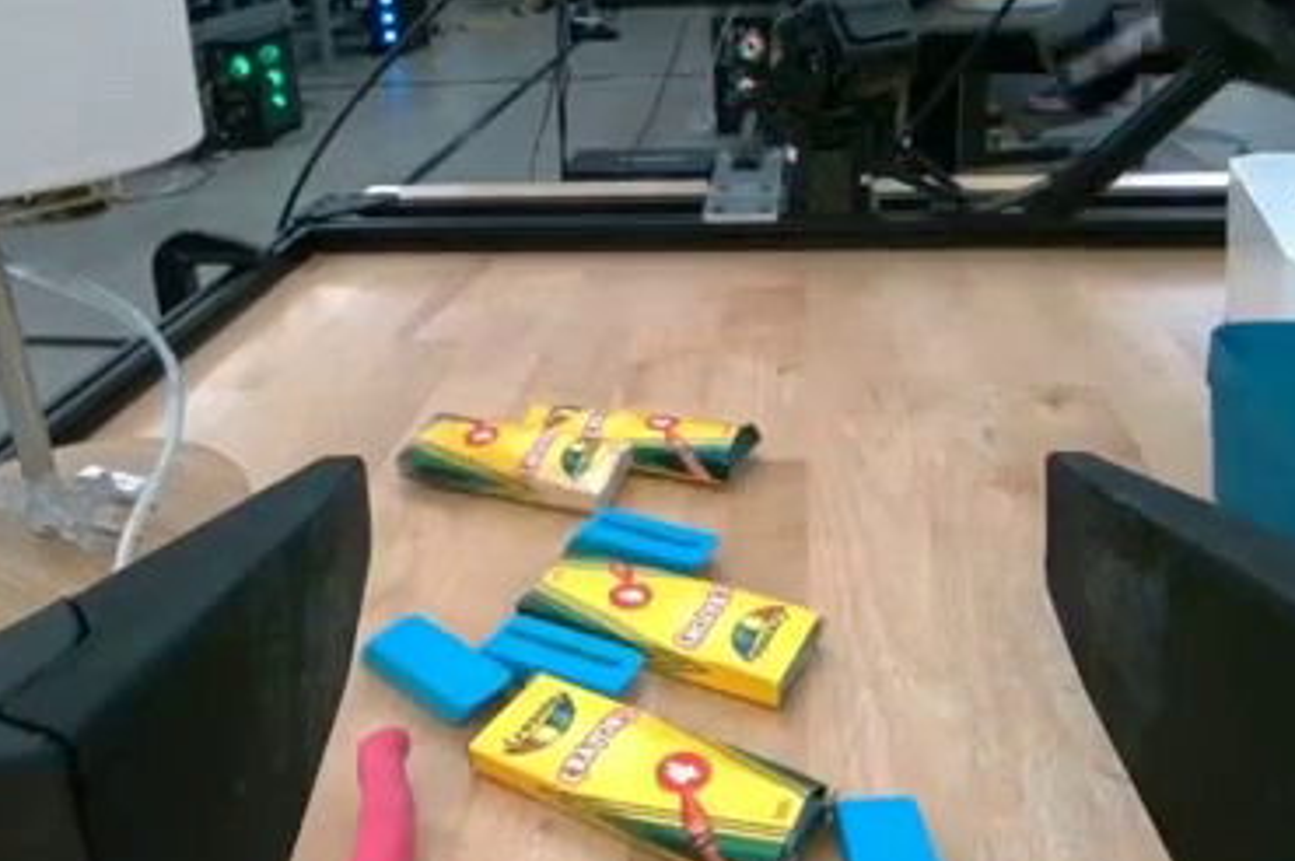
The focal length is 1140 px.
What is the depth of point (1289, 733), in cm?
7.3
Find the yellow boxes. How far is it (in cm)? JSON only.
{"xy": [666, 624], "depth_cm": 37.5}
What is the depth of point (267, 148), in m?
5.149
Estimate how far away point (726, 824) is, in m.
0.290
